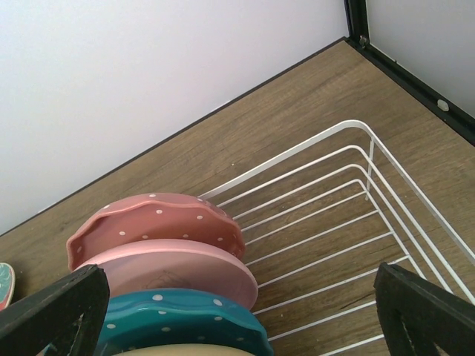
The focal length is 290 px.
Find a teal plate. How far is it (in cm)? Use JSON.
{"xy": [174, 315], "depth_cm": 21.0}
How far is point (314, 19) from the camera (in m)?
0.58
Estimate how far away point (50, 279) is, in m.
0.57
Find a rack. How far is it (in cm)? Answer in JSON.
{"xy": [361, 185], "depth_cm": 38.7}
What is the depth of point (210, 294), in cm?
22.7
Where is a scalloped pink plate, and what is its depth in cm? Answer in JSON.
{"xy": [157, 215], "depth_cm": 29.5}
